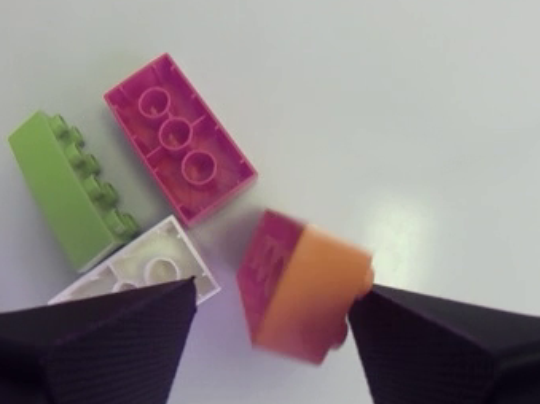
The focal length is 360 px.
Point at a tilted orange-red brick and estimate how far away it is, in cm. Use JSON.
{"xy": [300, 295], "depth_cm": 9.4}
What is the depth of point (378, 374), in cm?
9.5
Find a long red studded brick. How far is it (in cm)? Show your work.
Position in the image: (179, 139)
Edges: (144, 162), (213, 114)
Apparent size = sqrt((213 - 144)^2 + (162 - 114)^2) = 84 px
Physical size: about 3.1 cm
Depth = focal length * physical size / apparent size = 360 * 3.1 / 84 = 13.3 cm
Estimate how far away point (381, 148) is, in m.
0.156
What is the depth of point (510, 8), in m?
0.180
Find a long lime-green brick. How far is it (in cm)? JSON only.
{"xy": [72, 191], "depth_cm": 11.4}
